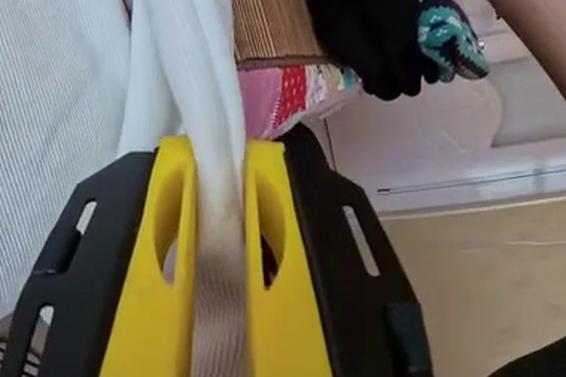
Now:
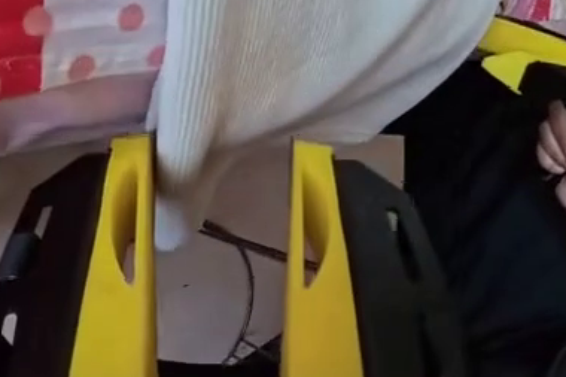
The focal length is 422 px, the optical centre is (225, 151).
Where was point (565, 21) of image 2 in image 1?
[329, 99]
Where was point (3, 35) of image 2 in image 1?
moved
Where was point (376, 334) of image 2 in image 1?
on the gripper
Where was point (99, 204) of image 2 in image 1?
moved
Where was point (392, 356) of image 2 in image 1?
on the gripper
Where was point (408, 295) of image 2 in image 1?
on the gripper
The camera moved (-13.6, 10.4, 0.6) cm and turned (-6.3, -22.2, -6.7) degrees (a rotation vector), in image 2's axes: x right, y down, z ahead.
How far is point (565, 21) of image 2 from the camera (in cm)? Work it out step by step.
Match in image 1: (329, 99)
Lens distortion: too large to triangulate
Depth by eye ≈ 62.2 cm
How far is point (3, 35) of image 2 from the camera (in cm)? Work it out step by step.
Match in image 1: it moved, so can't triangulate
Depth by eye ≈ 9.4 cm
